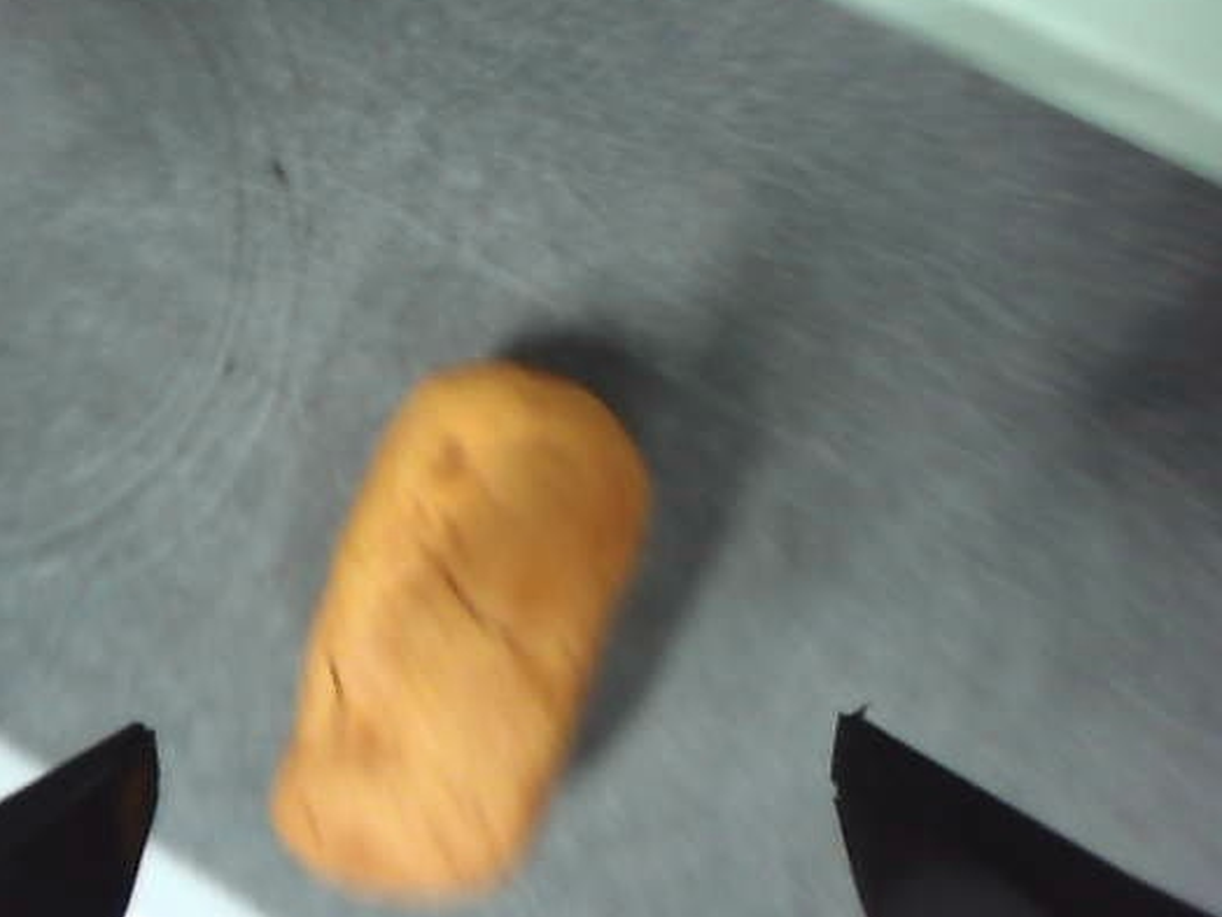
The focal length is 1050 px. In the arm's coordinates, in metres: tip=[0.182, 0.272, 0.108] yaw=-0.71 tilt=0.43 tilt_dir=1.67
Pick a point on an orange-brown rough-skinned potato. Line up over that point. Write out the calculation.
Orange-brown rough-skinned potato: at (500, 516)
Spot straight below the gripper: (581, 675)
Error right in the image ~ -0.013 m
Error up in the image ~ 0.024 m
Image right, in the arm's axes = (cos(yaw), sin(yaw)) = (cos(-0.71), sin(-0.71)) = (0.758, -0.652)
Image up, in the arm's axes = (-sin(yaw), cos(yaw)) = (0.652, 0.758)
Move = error right * image right + error up * image up = -0.013 * (0.758, -0.652) + 0.024 * (0.652, 0.758) = (0.006, 0.027) m
New position = tip + move = (0.182, 0.272) + (0.006, 0.027) = (0.188, 0.299) m
Length of the move = sqrt(0.006**2 + 0.027**2) = 0.028 m
Lined up before moving (within 0.02 m)? 0.028 >= 0.02, so no
